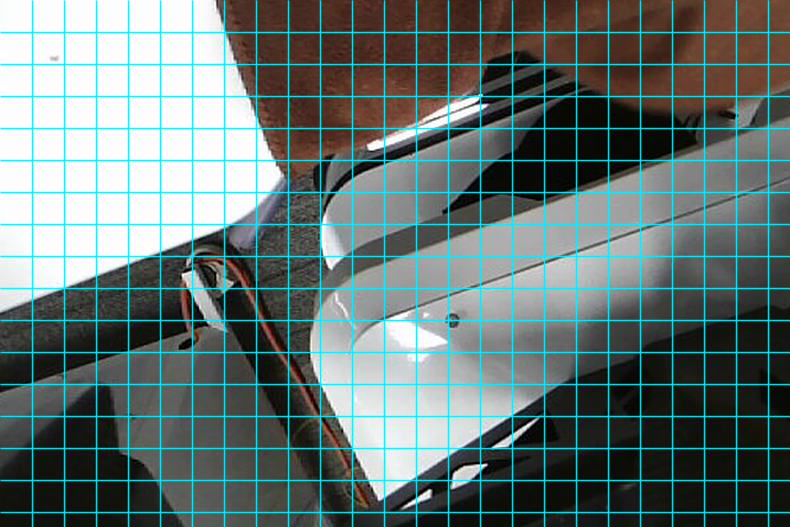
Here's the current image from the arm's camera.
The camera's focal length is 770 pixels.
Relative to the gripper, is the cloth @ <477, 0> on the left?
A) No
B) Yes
A) No
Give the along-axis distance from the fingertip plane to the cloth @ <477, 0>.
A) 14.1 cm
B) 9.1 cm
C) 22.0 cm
A) 14.1 cm
